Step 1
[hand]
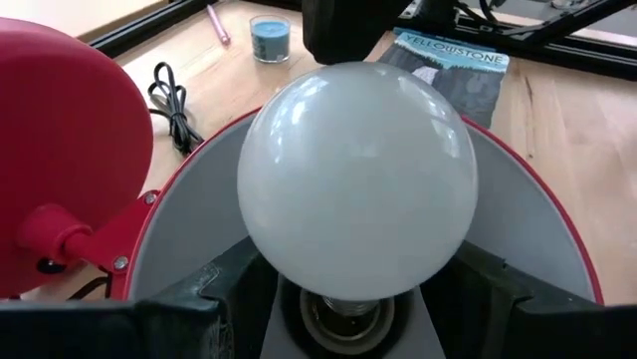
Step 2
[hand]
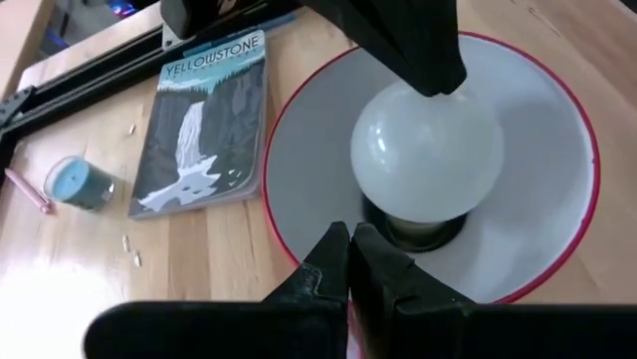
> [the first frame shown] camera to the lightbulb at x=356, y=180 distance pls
I'd estimate 6.6cm.
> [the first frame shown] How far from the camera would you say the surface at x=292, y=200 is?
I'd say 6.8cm.
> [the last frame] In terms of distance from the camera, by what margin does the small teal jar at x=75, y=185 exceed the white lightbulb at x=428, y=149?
21.4cm.
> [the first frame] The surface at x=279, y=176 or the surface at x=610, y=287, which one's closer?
The surface at x=279, y=176.
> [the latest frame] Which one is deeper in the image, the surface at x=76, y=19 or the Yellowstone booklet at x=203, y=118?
The surface at x=76, y=19 is farther.
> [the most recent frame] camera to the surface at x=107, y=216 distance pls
Roughly 34.6cm from the viewpoint.
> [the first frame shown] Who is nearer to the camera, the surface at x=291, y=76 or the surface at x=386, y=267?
The surface at x=386, y=267, I think.
